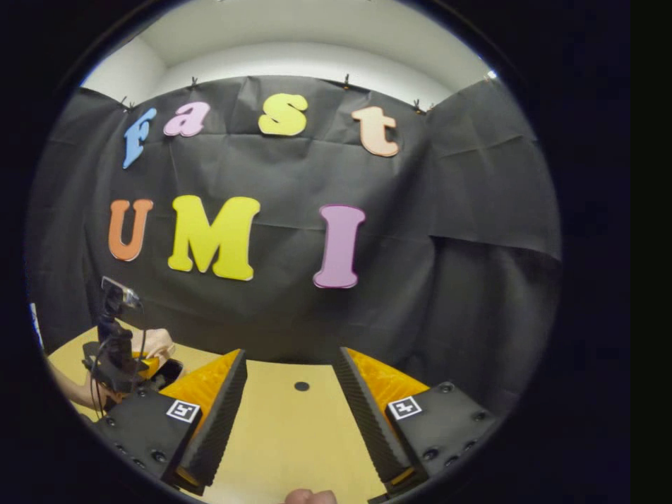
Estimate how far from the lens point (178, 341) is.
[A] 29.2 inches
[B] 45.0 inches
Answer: A
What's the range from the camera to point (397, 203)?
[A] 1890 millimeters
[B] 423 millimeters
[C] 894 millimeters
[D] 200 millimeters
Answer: C
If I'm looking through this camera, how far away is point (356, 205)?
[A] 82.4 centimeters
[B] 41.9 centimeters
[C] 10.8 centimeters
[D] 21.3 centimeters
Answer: A
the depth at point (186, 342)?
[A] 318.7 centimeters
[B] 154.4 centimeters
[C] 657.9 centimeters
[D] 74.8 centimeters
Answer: D
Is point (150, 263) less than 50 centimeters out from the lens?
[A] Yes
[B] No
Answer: B
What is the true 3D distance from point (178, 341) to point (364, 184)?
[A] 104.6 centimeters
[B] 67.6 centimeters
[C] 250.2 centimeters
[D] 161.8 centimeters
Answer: A
